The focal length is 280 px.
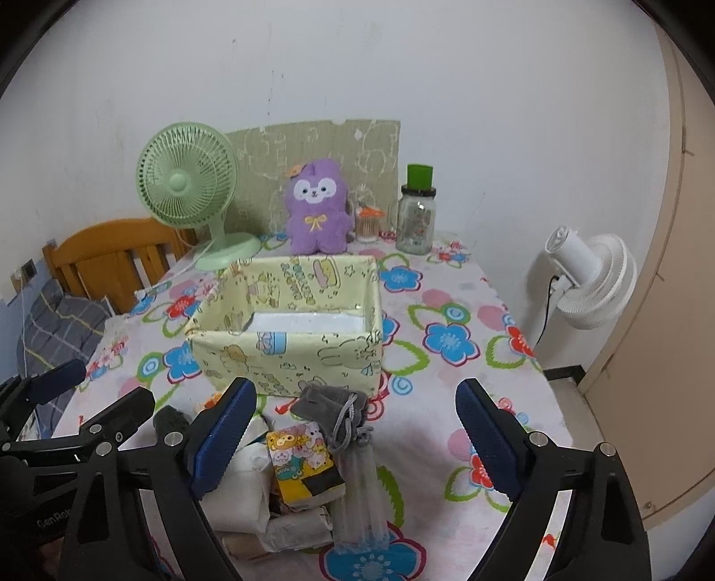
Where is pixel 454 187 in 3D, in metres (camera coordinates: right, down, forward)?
(0.246, -0.296, 0.610)

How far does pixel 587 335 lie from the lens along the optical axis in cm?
91.0

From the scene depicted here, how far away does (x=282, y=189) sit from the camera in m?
0.620

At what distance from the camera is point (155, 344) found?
0.355m

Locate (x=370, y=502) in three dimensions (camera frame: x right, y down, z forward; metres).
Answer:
(0.013, 0.173, 0.197)

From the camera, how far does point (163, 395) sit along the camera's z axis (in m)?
0.282

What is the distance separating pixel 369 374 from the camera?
10.24 inches

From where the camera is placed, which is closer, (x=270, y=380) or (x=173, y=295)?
(x=270, y=380)

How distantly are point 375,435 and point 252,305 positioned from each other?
10.02 inches

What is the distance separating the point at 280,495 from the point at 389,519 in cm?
9.6

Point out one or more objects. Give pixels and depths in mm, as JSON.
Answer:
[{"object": "yellow box", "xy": [286, 353], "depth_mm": 238}]

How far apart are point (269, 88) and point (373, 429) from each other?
2.276 ft

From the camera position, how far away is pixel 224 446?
75 millimetres

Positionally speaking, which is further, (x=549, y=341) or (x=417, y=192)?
(x=549, y=341)

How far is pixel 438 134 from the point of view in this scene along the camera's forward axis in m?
0.533

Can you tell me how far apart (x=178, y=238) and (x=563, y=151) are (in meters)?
1.108

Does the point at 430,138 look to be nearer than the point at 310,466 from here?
No

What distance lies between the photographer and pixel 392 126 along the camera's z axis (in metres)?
0.529
